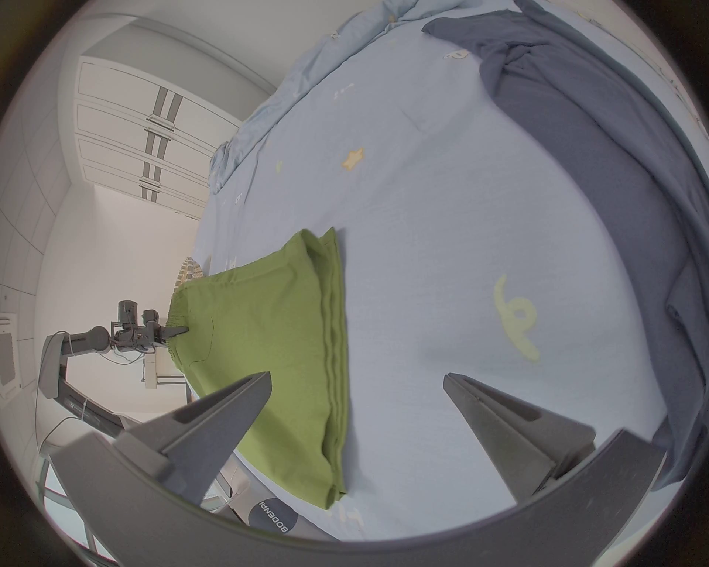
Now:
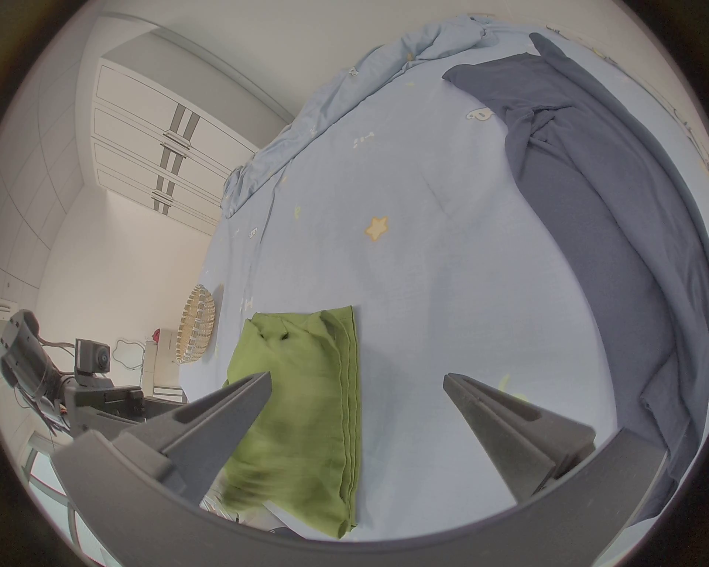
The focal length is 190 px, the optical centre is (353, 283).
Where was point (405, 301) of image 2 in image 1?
[382, 215]
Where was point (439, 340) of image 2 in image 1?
[421, 246]
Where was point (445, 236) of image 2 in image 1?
[421, 149]
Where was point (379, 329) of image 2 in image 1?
[356, 249]
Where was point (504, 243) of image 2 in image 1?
[483, 147]
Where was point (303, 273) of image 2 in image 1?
[283, 217]
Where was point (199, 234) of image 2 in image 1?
[189, 219]
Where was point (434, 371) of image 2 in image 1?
[417, 283]
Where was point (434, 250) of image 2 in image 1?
[411, 163]
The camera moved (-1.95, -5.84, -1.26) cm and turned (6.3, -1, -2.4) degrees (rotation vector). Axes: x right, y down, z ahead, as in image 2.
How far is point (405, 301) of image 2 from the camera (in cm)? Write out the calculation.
In image 1: (382, 215)
Lens distortion: small
Corrected for the turn = (382, 215) rotated by (-6.3, 1, 2.4) degrees = (387, 239)
Shift in y = 239 - 301 = -62 px
Pixels from centre = 239 - 283 = -44 px
Depth = (focal length * move down - pixels from centre * move ahead) / shift = (190 * (-5.84) - (-44) * (-1.26)) / (-62) = (-1109.6 - 55.44) / (-62) = -1165.04 / (-62) = 18.8 cm
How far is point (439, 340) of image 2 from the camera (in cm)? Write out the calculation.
In image 1: (421, 246)
Lens distortion: too large to triangulate
Estimated depth: about 15.0 cm
